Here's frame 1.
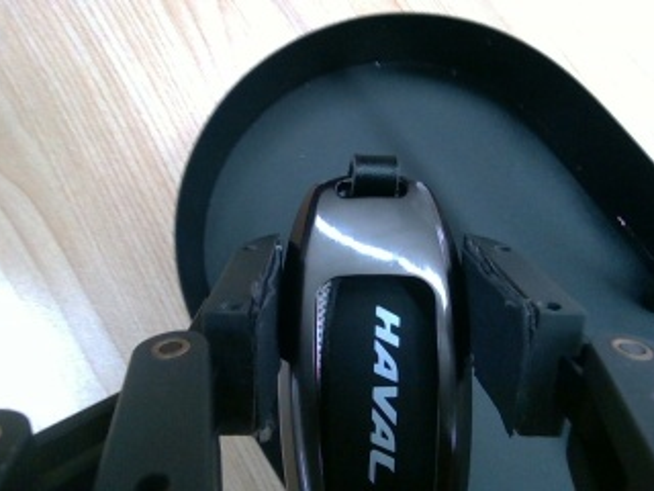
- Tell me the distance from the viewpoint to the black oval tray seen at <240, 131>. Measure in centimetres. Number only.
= 17.4
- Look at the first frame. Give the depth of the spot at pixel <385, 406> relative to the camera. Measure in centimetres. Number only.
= 8.4
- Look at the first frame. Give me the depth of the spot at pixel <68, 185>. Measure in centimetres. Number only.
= 17.8
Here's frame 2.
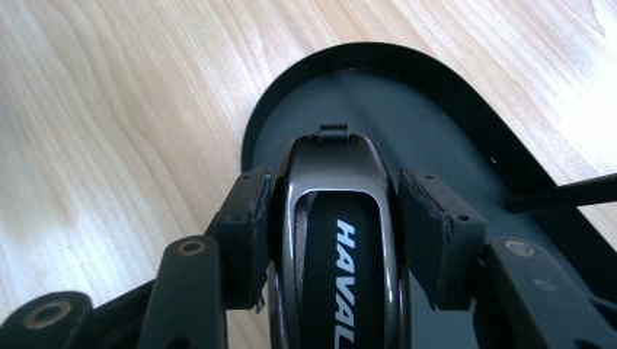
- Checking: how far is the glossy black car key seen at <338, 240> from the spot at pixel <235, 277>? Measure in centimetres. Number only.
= 2.9
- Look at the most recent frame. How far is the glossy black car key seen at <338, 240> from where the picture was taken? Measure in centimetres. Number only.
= 8.6
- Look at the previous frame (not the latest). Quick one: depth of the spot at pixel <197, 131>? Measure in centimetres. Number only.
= 18.1
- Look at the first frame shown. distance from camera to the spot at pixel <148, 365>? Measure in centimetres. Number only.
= 6.4
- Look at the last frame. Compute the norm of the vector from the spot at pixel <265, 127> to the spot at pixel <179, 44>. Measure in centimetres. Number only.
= 9.4
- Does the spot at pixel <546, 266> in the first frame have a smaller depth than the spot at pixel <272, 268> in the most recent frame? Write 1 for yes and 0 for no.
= 0
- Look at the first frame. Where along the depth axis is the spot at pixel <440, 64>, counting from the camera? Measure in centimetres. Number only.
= 18.0
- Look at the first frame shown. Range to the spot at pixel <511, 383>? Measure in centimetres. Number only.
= 7.3
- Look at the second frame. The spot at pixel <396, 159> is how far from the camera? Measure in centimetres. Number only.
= 21.2
